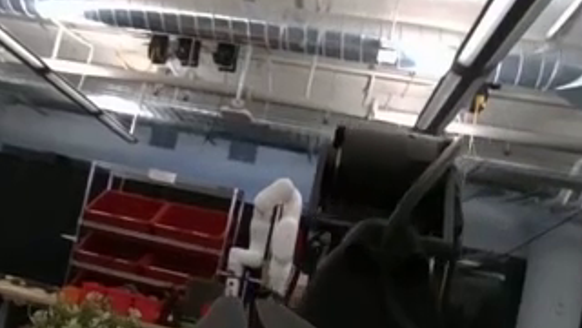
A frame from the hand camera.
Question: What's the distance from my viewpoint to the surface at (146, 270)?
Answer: 361 cm

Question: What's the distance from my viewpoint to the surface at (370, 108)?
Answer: 448 cm

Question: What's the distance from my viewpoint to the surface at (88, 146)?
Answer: 480 cm

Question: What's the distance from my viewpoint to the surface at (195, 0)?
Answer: 361 cm

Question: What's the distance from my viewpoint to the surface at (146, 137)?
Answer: 489 cm

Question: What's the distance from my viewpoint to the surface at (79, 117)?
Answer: 488 cm

